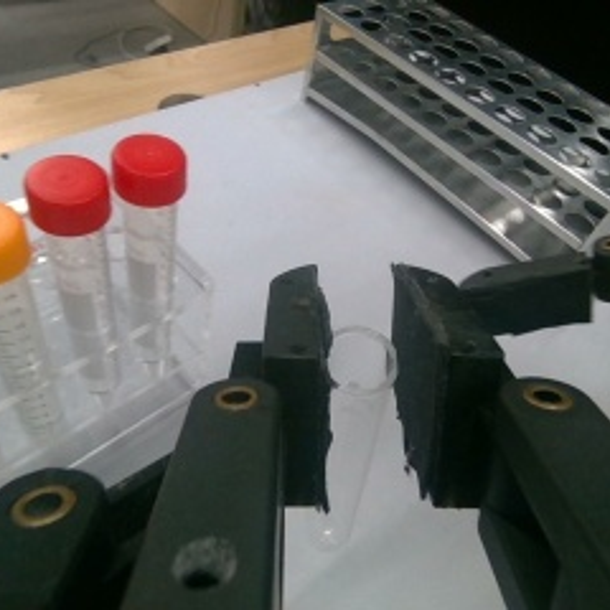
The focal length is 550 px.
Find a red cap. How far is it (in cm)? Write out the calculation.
Pixel: (148, 156)
Edges: (148, 135), (148, 207)
Span in the image = 207 - 135 = 72 px
Actual span: about 2.1 cm
Distance from the camera = focal length * actual span / span in the image = 550 * 2.1 / 72 = 16.0 cm
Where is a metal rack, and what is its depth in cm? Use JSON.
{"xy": [540, 161], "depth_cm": 31.2}
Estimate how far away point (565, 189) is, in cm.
33.1
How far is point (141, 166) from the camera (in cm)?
15.1
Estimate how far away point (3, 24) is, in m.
1.763
